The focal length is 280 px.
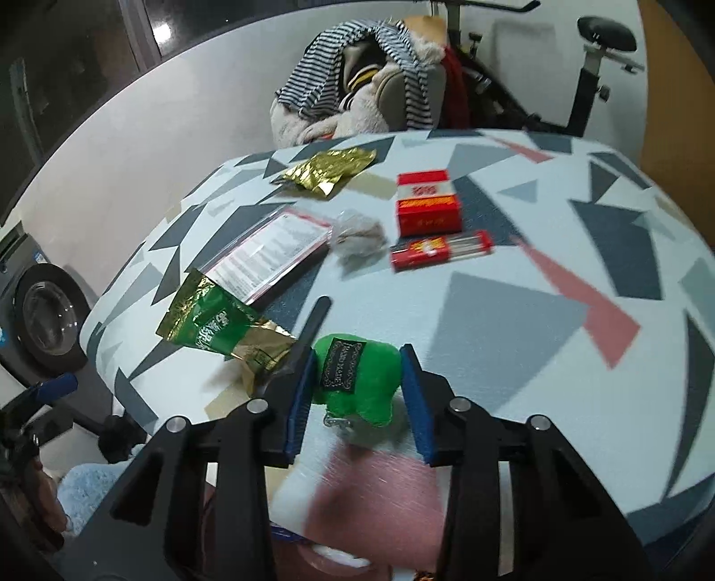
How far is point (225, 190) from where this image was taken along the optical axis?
1.593 ft

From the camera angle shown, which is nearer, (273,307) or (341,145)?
(273,307)

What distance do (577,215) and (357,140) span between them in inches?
16.70

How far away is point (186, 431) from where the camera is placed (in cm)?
6.2

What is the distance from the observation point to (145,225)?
0.944 metres

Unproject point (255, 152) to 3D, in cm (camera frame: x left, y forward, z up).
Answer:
(44.5, 103.6, 58.4)

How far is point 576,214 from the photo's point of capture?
21.0 centimetres

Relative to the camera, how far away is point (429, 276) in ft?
0.673

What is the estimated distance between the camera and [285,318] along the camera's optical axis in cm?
21.2

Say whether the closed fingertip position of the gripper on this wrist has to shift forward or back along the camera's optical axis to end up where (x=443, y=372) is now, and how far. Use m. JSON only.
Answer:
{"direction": "forward", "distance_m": 0.022}

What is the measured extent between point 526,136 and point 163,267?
645 mm

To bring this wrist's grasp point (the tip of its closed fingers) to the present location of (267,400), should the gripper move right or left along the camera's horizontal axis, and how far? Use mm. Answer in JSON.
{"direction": "left", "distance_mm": 32}

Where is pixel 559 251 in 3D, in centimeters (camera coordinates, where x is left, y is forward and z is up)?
(-17.1, 18.6, 2.9)

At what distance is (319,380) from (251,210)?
1.107 ft

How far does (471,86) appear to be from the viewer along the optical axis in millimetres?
788

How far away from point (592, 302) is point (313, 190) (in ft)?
1.055

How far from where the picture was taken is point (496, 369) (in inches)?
5.59

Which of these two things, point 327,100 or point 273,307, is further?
point 327,100

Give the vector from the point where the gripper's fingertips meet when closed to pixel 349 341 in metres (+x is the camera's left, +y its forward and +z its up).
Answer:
(0.005, -0.008, 0.012)

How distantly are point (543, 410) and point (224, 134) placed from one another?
4.120 ft

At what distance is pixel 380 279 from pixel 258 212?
0.237 meters

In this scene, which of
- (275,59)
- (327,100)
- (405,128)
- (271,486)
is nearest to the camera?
(271,486)

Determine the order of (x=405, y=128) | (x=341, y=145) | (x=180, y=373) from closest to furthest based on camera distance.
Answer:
(x=180, y=373)
(x=341, y=145)
(x=405, y=128)

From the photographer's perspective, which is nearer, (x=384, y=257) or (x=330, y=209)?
(x=384, y=257)

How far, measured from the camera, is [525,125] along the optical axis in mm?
595

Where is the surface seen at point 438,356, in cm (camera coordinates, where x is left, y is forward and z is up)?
(-4.9, 15.9, -4.3)

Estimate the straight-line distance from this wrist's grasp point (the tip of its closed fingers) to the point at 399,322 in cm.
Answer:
6.2
